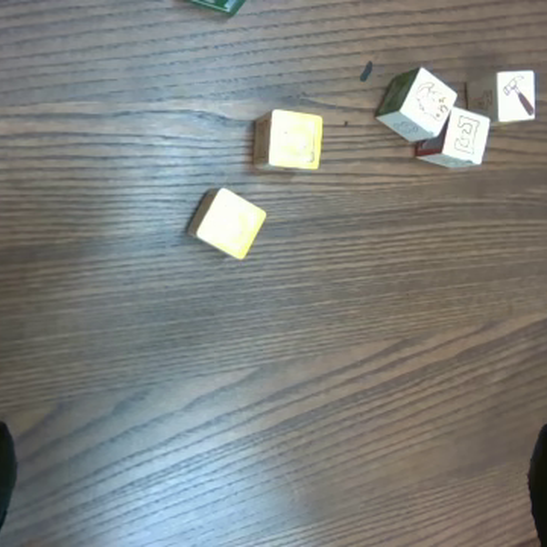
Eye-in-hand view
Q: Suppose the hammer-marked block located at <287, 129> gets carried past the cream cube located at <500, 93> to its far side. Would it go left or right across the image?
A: Right
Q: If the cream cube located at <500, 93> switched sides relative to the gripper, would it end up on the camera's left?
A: Yes
